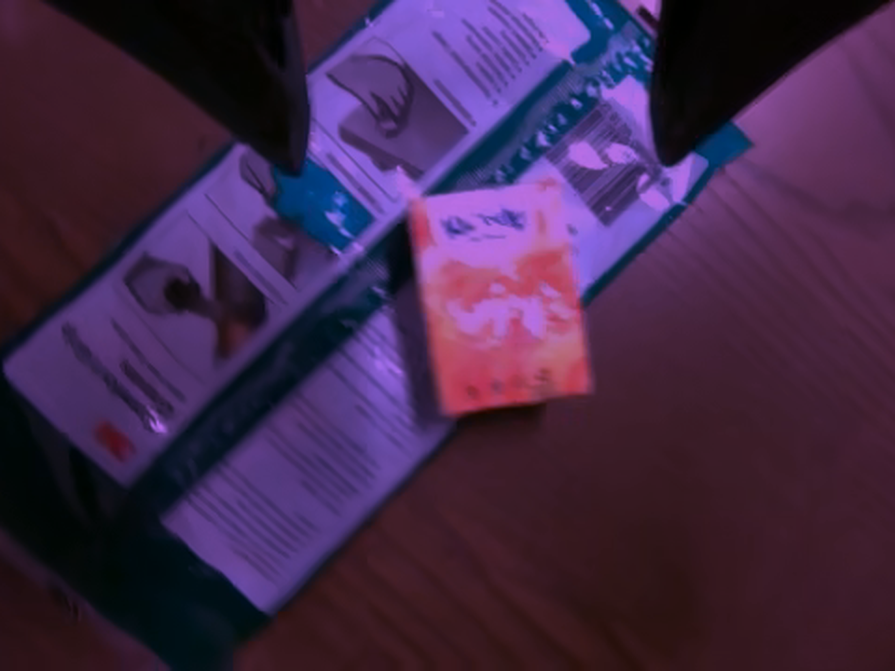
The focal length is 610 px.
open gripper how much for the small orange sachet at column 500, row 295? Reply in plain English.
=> Around 2.2 in across.
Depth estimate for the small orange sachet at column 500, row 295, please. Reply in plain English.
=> Close to 8.2 in.
